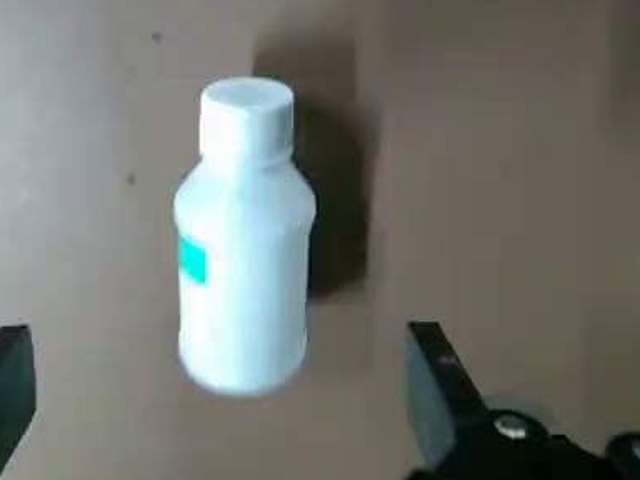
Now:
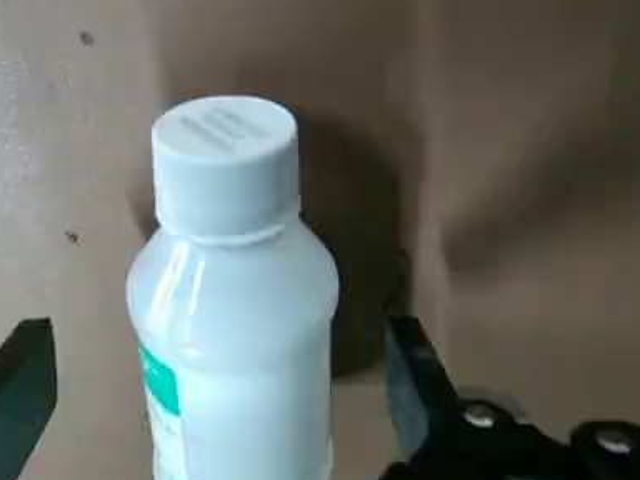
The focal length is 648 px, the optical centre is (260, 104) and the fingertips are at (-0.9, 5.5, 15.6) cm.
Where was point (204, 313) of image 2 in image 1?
[224, 213]
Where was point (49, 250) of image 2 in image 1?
[113, 188]
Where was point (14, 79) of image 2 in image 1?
[101, 60]
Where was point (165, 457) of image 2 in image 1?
[189, 322]
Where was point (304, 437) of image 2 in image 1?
[285, 311]
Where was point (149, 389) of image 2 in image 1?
[183, 272]
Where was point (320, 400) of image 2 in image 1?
[298, 295]
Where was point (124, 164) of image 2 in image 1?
[174, 126]
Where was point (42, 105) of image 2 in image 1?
[119, 80]
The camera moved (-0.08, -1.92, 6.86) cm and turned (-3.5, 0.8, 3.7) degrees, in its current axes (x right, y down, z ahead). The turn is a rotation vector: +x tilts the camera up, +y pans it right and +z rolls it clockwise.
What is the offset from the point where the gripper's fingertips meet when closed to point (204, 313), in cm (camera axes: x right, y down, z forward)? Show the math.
In image 1: (224, 213)
Lens distortion: small
Without the rotation = (224, 213) rotated by (3.5, -0.8, -3.7) degrees = (221, 175)
Disparity in y = 175 − 313 = -138 px
Pixels from centre = 175 − 104 = 71 px
Depth = (focal length × move down − pixels from centre × move ahead) ÷ disparity = (648 × (-1.92) − 71 × 6.86) ÷ (-138) = (-1244.16 − 487.06) ÷ (-138) = -1731.22 ÷ (-138) = 12.5 cm
Right of the camera = (x − centre x) × depth ÷ focal length = (204 − 260) × 12.5 ÷ 648 = -1.1 cm
Down from the camera = (y − centre y) × depth ÷ focal length = (313 − 104) × 12.5 ÷ 648 = 4.0 cm
From the fingertips = (right, down, depth) − fingertips = (-1.1, 4.0, 12.5) − (-0.9, 5.5, 15.6) = (-0.2, -1.5, -3.1) cm
Between the fingers? maybe
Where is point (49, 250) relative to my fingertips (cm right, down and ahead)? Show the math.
In image 1: (113, 188)
Lens distortion: small
Without the rotation = (113, 188) rotated by (3.5, -0.8, -3.7) degrees = (109, 158)
Disparity in y = 158 − 250 = -92 px
Pixels from centre = 158 − 104 = 54 px
Depth = (focal length × move down − pixels from centre × move ahead) ÷ disparity = (648 × (-1.92) − 54 × 6.86) ÷ (-92) = (-1244.16 − 370.44) ÷ (-92) = -1614.6 ÷ (-92) = 17.6 cm
Right of the camera = (x − centre x) × depth ÷ focal length = (49 − 260) × 17.6 ÷ 648 = -5.7 cm
Down from the camera = (y − centre y) × depth ÷ focal length = (250 − 104) × 17.6 ÷ 648 = 4.0 cm
From the fingertips = (right, down, depth) − fingertips = (-5.7, 4.0, 17.6) − (-0.9, 5.5, 15.6) = (-4.8, -1.5, 2.0) cm
Between the fingers? no
